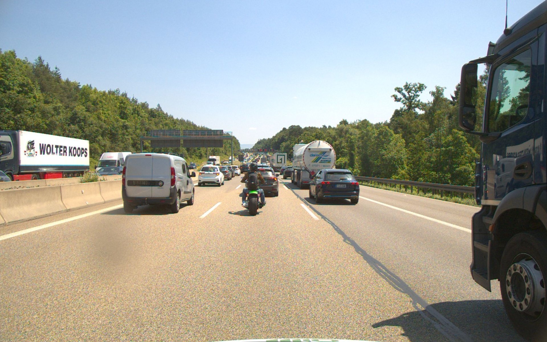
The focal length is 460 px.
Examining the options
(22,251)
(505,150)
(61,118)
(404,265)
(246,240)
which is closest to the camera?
(505,150)

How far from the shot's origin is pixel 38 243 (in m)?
9.08

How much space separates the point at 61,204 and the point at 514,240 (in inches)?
534

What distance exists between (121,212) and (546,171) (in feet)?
44.0

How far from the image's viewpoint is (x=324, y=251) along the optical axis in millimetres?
8508

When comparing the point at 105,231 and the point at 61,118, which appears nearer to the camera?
the point at 105,231

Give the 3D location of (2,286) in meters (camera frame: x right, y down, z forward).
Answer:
(-3.45, 1.41, 5.77)

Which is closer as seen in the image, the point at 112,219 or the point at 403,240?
the point at 403,240

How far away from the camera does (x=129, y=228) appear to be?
11.3 metres

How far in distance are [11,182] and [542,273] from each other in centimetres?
1644

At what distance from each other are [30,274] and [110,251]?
1.84 meters

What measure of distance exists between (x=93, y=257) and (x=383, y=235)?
245 inches

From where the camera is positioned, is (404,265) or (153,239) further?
(153,239)

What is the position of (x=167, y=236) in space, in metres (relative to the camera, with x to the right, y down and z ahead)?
(-2.46, 1.44, 10.23)

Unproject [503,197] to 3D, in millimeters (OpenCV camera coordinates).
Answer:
(2395, 296, 4893)

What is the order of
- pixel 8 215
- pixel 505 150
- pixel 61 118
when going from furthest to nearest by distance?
pixel 61 118
pixel 8 215
pixel 505 150

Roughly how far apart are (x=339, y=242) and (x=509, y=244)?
5199 mm

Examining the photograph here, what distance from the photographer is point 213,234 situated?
1047 cm

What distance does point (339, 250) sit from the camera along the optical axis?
8.69 metres

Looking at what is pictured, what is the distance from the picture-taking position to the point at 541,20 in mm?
4151

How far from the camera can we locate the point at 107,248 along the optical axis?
28.2ft

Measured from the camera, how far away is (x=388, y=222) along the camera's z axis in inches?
513

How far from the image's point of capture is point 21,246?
8.72 meters
